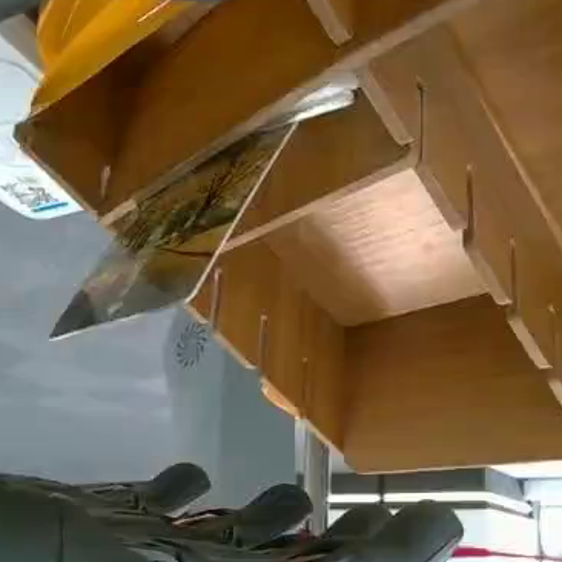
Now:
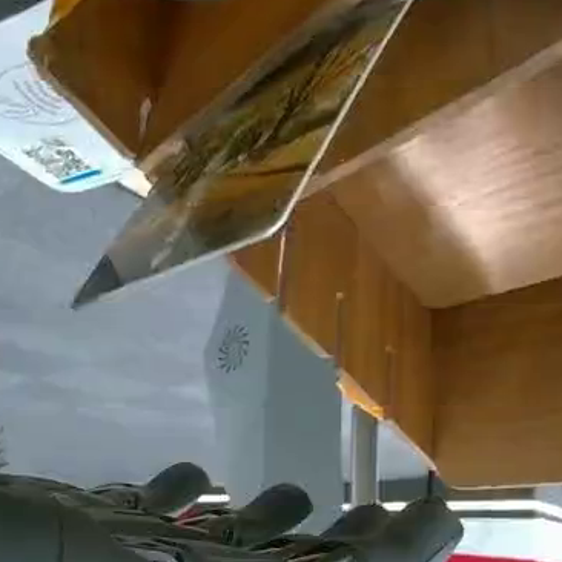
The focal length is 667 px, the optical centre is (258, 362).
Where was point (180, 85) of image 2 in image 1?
[133, 160]
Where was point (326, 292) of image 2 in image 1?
[252, 315]
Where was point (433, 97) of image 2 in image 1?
[314, 190]
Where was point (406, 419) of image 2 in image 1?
[318, 418]
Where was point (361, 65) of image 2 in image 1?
[258, 173]
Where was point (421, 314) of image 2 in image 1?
[335, 330]
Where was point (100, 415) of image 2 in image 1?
[60, 408]
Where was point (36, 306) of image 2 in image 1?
out of view
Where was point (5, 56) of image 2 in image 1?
out of view
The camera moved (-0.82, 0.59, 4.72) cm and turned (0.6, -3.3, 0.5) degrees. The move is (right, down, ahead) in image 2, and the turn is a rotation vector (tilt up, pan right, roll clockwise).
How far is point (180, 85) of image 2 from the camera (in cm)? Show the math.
Match in image 1: (133, 160)
Lens distortion: small
With the camera's turn undone = (133, 160) rotated by (-0.6, 3.3, -0.5) degrees = (171, 170)
Disparity in y = 170 - 85 = 85 px
Pixels from centre = 170 - 362 = -192 px
Depth = (focal length × move down - pixels from centre × move ahead) / disparity = (667 × 0.59 - (-192) × 4.72) / 85 = (393.53 - (-906.24)) / 85 = 1299.77 / 85 = 15.3 cm
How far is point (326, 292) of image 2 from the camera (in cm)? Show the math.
Match in image 1: (252, 315)
Lens distortion: small
With the camera's turn undone = (252, 315) rotated by (-0.6, 3.3, -0.5) degrees = (290, 322)
Disparity in x = 290 - 326 = -36 px
Pixels from centre = 290 - 258 = 32 px
Depth = (focal length × move right - pixels from centre × move ahead) / disparity = (667 × (-0.82) - 32 × 4.72) / (-36) = (-546.94 - 151.04) / (-36) = -697.98 / (-36) = 19.4 cm
